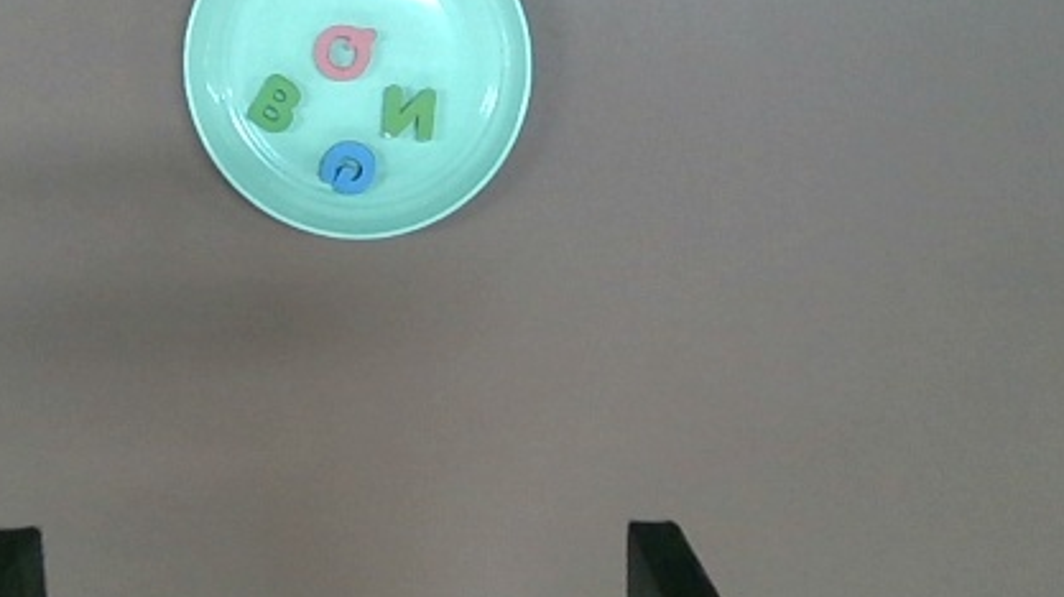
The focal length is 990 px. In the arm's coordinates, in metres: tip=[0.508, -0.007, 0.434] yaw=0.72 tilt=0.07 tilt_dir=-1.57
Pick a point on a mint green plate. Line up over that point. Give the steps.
Mint green plate: at (358, 44)
Where the gripper would land: (407, 162)
Gap right in the image ≈ -0.029 m
Gap up in the image ≈ 0.069 m
Image right, in the arm's axes = (cos(yaw), sin(yaw)) = (cos(0.72), sin(0.72)) = (0.752, 0.659)
Image up, in the arm's axes = (-sin(yaw), cos(yaw)) = (-0.659, 0.752)
Move = gap right × image right + gap up × image up = -0.029 × (0.752, 0.659) + 0.069 × (-0.659, 0.752) = (-0.067, 0.033) m
New position = tip + move = (0.508, -0.007) + (-0.067, 0.033) = (0.441, 0.026) m
Distance to move = √((-0.067)² + 0.033²) = 0.075 m
Lined up already (within 0.02 m)? 0.075 ≥ 0.02, so no
